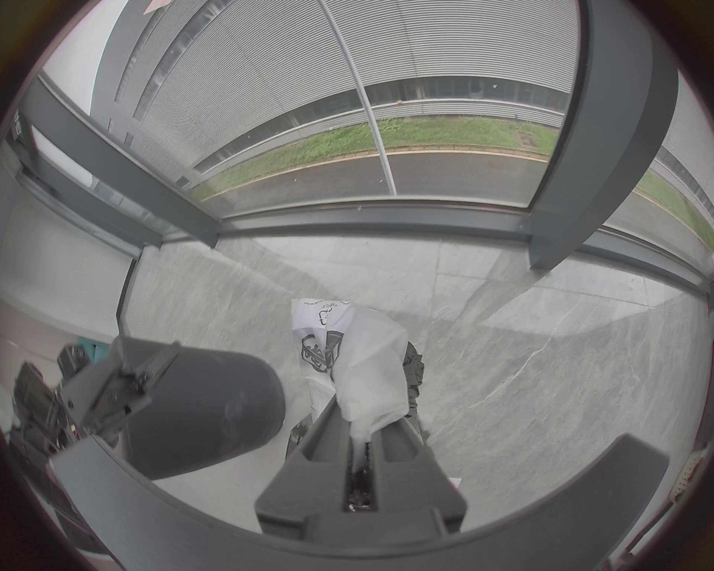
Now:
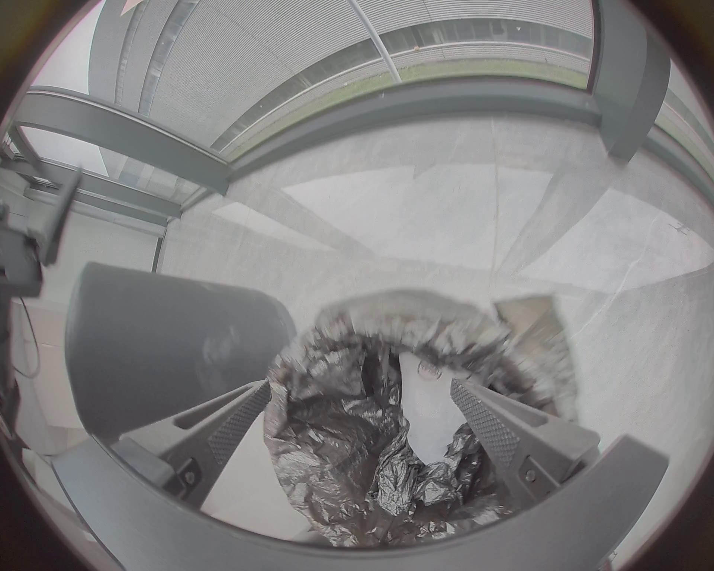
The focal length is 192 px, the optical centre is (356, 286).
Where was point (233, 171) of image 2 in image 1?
[224, 230]
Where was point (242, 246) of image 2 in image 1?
[232, 307]
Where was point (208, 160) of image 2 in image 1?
[202, 215]
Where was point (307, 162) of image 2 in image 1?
[294, 248]
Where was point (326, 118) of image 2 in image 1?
[313, 213]
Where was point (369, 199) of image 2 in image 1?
[342, 298]
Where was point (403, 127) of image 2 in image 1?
[372, 238]
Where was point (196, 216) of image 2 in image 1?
[180, 255]
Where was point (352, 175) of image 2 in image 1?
[330, 274]
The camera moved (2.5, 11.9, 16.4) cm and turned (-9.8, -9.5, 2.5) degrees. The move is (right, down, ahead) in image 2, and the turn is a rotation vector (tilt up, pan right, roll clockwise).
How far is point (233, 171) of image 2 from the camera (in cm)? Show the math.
Match in image 1: (224, 230)
Lens distortion: too large to triangulate
Estimated depth ≈ 69.2 cm
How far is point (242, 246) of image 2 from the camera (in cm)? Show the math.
Match in image 1: (232, 307)
Lens distortion: too large to triangulate
Estimated depth ≈ 61.0 cm
